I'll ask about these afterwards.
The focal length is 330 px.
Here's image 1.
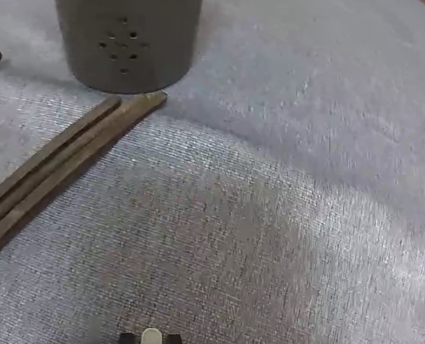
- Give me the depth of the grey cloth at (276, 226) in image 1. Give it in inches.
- 5.6 in.
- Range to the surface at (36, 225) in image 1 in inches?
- 4.9 in.
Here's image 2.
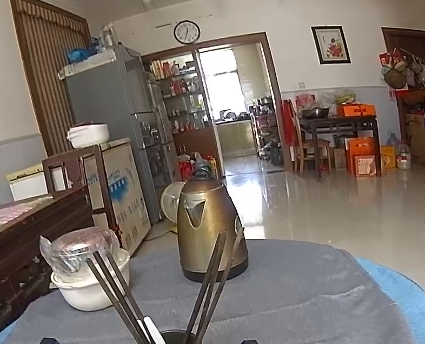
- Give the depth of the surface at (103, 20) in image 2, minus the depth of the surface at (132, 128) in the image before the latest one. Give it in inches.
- 154.1 in.
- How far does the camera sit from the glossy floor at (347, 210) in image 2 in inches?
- 107.3 in.
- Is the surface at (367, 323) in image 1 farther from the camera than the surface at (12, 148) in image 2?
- No.
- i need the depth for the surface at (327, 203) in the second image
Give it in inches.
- 117.3 in.
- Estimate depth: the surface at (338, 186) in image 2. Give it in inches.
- 138.2 in.
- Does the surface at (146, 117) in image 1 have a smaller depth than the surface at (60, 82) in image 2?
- Yes.
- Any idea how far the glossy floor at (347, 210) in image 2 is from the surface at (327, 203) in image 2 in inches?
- 10.8 in.
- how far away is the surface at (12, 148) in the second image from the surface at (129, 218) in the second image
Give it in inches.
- 40.9 in.
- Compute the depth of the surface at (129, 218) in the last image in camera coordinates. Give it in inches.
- 96.5 in.
